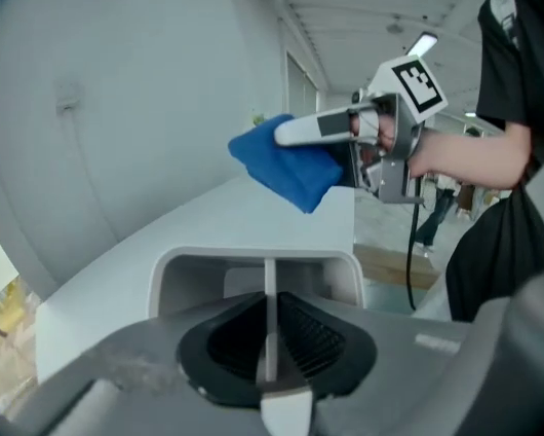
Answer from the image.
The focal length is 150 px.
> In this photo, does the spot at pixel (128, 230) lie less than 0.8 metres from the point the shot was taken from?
Yes
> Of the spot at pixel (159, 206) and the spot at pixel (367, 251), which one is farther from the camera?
spot at pixel (367, 251)
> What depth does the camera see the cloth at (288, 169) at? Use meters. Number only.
0.160
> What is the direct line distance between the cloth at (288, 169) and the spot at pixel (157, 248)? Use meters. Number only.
0.418
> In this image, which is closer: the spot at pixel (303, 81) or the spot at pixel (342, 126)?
spot at pixel (342, 126)
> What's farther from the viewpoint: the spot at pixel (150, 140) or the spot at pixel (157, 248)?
spot at pixel (150, 140)
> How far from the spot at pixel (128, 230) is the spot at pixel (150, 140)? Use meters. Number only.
0.377
